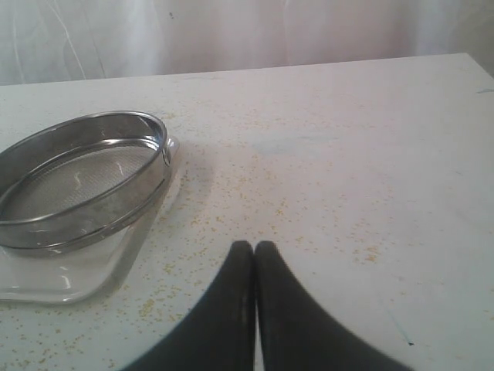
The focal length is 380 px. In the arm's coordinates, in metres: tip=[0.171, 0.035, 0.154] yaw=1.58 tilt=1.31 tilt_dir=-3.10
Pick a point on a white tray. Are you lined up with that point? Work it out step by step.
White tray: at (69, 280)
Going straight down, the gripper lands: below the image
Error right in the image ≈ -0.171 m
Error up in the image ≈ 0.141 m
Image right, in the arm's axes = (cos(yaw), sin(yaw)) = (cos(1.58), sin(1.58)) = (-0.009, 1.000)
Image up, in the arm's axes = (-sin(yaw), cos(yaw)) = (-1.000, -0.009)
Move = error right × image right + error up × image up = -0.171 × (-0.009, 1.000) + 0.141 × (-1.000, -0.009) = (-0.139, -0.172) m
Target = tip + move = (0.171, 0.035) + (-0.139, -0.172) = (0.032, -0.137) m
Distance to move = √((-0.139)² + (-0.172)²) = 0.221 m
Lined up (within 0.02 m)? 0.221 ≥ 0.02, so no
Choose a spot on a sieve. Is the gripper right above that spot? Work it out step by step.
Sieve: at (77, 178)
Going straight down, the gripper lands: below the image
Error right in the image ≈ -0.222 m
Error up in the image ≈ 0.297 m
Image right, in the arm's axes = (cos(yaw), sin(yaw)) = (cos(1.58), sin(1.58)) = (-0.009, 1.000)
Image up, in the arm's axes = (-sin(yaw), cos(yaw)) = (-1.000, -0.009)
Move = error right × image right + error up × image up = -0.222 × (-0.009, 1.000) + 0.297 × (-1.000, -0.009) = (-0.295, -0.225) m
Target = tip + move = (0.171, 0.035) + (-0.295, -0.225) = (-0.124, -0.190) m
Distance to move = √((-0.295)² + (-0.225)²) = 0.371 m
Lined up (within 0.02 m)? 0.371 ≥ 0.02, so no
